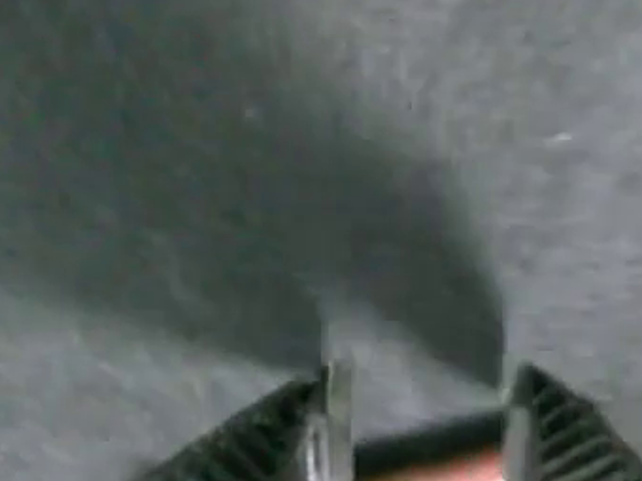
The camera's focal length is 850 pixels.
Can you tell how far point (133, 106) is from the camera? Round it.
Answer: 0.12 meters.
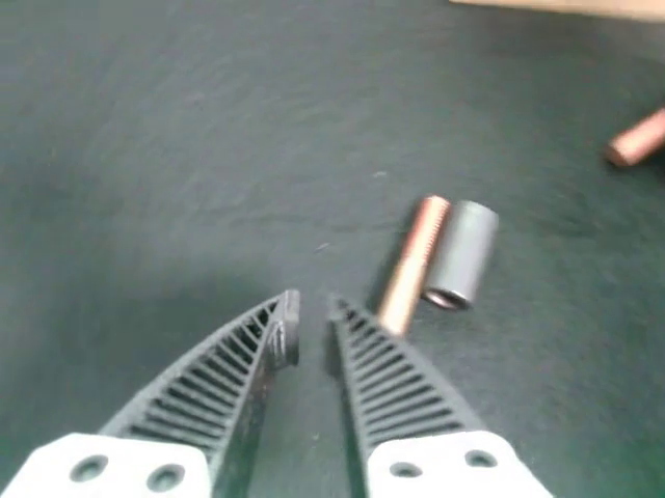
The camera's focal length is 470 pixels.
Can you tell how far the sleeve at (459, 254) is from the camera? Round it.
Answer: 0.16 meters.
